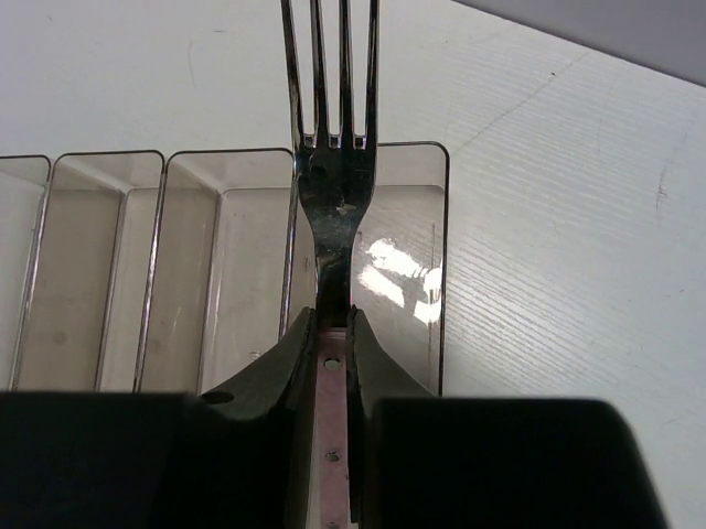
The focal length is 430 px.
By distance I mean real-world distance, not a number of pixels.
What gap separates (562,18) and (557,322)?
18.4 centimetres

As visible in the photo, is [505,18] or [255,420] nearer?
[255,420]

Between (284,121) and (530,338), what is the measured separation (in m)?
0.21

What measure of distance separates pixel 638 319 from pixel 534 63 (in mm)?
165

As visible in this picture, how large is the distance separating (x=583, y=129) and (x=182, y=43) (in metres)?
0.29

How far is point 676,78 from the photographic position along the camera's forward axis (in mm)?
249

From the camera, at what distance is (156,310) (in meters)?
0.30

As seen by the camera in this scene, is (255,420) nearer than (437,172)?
Yes

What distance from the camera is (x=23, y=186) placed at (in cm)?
33.8

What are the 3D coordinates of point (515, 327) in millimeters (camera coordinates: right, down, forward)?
(93, 32, 246)

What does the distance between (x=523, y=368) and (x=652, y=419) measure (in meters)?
0.07

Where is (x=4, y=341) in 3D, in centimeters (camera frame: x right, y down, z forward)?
(-26.1, 5.2, 31.9)

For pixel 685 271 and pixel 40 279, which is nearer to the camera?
pixel 685 271

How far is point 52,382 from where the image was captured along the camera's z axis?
0.30 meters

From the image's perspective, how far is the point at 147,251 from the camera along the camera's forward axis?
0.997 ft

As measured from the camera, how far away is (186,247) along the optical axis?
297 mm

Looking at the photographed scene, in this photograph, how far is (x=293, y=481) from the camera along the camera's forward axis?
7.3 cm

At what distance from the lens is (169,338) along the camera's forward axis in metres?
0.29

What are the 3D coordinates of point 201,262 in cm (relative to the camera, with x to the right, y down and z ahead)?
(-10.3, -0.6, 29.3)

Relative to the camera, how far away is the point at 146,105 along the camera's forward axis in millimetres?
325

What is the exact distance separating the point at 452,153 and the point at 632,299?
132 mm

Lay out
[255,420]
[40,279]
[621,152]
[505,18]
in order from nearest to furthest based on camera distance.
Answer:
1. [255,420]
2. [621,152]
3. [505,18]
4. [40,279]

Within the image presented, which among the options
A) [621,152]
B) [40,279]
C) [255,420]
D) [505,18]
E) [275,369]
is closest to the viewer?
[255,420]
